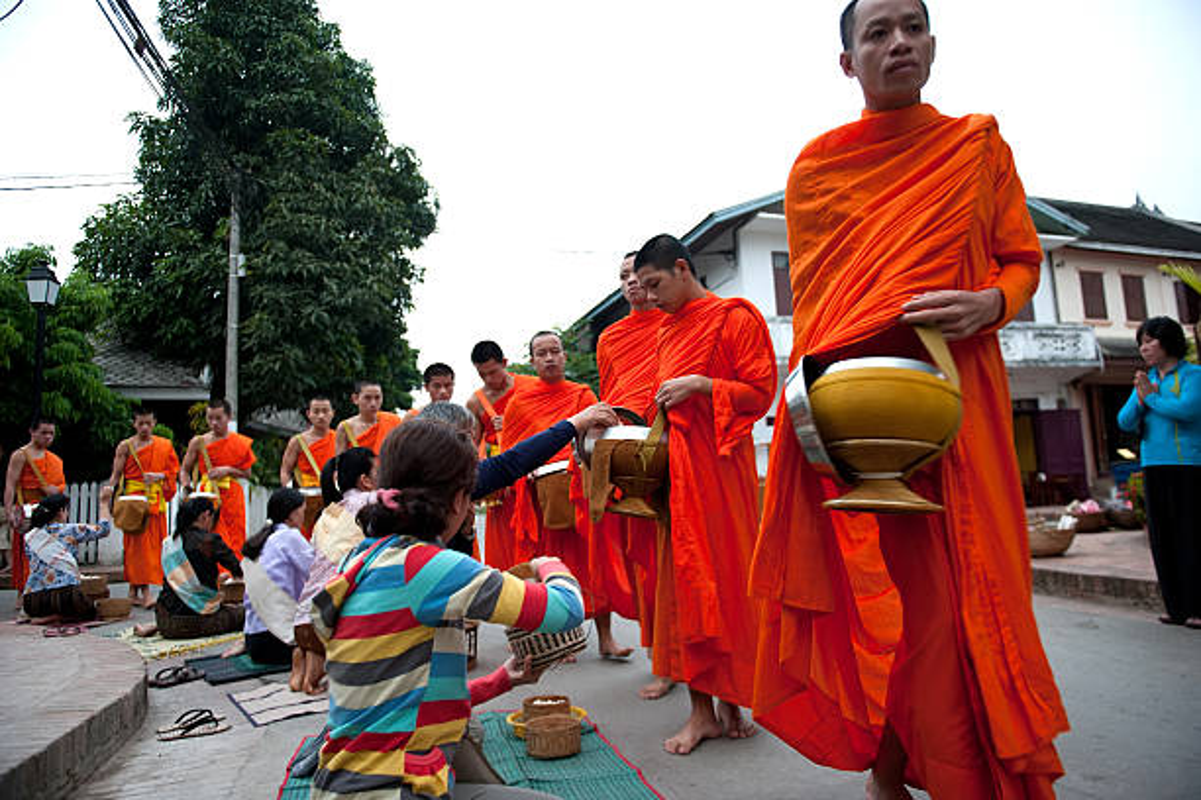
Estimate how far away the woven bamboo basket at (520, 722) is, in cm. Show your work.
Edges: (506, 725), (588, 714)
Physical size ≈ 34.9 cm
Size in pixels = sqrt((588 - 506)^2 + (725 - 714)^2) = 83 px
Focal length ≈ 750 px
Distance = focal length * physical size / size in pixels = 750 * 34.9 / 83 = 315.4 cm
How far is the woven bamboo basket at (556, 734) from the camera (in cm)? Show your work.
Edges: (524, 737), (581, 737)
Physical size ≈ 22.1 cm
Size in pixels = 581 - 524 = 57 px
Distance = focal length * physical size / size in pixels = 750 * 22.1 / 57 = 290.8 cm
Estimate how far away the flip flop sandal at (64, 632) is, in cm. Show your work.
Edges: (42, 632), (86, 629)
Physical size ≈ 37.2 cm
Size in pixels = sqrt((86 - 42)^2 + (632 - 629)^2) = 44 px
Distance = focal length * physical size / size in pixels = 750 * 37.2 / 44 = 634.1 cm
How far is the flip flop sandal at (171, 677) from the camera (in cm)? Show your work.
Edges: (147, 682), (198, 670)
Physical size ≈ 32.6 cm
Size in pixels = sqrt((198 - 147)^2 + (682 - 670)^2) = 52 px
Distance = focal length * physical size / size in pixels = 750 * 32.6 / 52 = 470.2 cm
